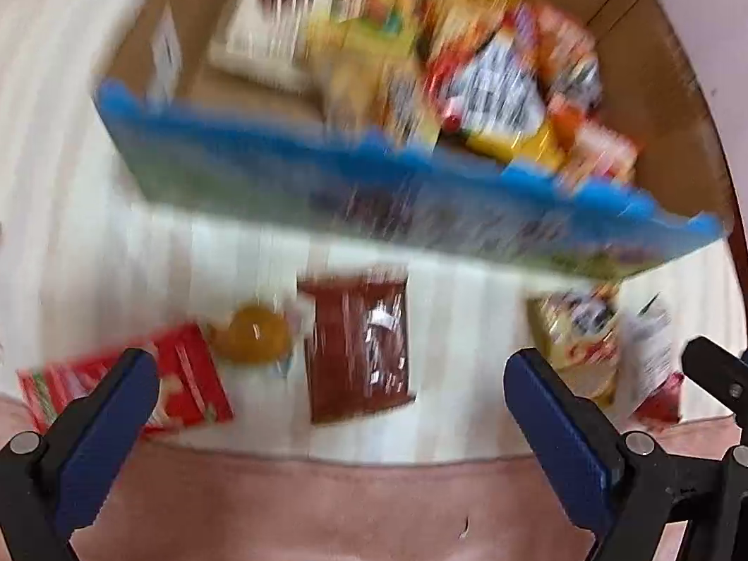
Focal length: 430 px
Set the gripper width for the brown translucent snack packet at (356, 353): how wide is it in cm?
6.0 centimetres
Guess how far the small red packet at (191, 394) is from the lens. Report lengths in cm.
22.0 centimetres
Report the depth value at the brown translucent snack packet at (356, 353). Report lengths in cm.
24.3 centimetres
